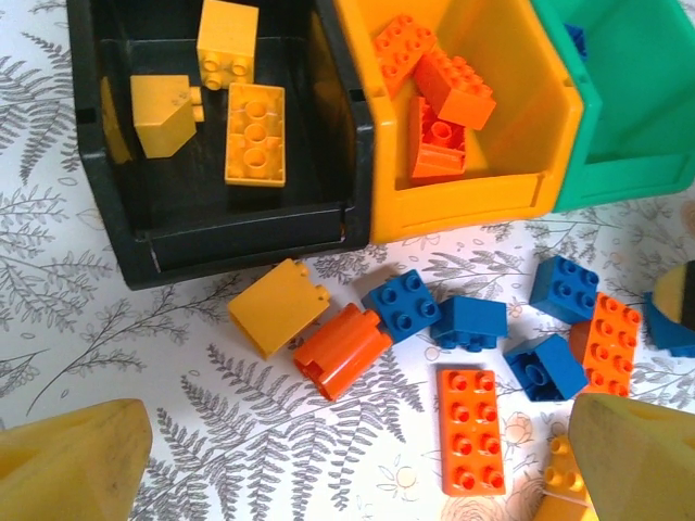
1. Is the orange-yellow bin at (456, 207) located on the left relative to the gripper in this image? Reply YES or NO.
NO.
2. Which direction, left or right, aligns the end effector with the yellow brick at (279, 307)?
Left.
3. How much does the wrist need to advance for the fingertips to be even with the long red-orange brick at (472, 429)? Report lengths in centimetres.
~9.4 cm.
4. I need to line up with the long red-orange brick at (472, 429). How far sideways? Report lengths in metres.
Right 0.063 m.
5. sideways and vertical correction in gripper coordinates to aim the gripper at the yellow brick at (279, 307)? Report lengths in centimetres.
Left 3.6 cm and down 3.7 cm.
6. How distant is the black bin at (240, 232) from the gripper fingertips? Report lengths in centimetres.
~12.9 cm.
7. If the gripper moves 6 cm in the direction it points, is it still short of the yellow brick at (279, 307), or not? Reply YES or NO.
YES.
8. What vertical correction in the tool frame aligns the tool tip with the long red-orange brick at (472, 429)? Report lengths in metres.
Down 0.108 m.
